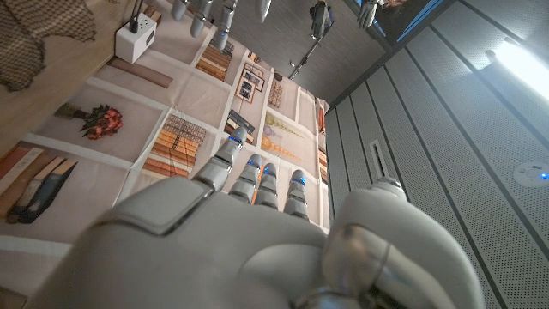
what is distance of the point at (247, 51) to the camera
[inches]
34.2

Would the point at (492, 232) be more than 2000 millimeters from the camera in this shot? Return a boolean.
False

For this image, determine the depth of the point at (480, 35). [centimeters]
122.6

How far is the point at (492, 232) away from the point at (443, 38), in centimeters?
129.7

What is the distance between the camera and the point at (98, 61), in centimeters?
47.9

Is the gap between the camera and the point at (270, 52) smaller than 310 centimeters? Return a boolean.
True

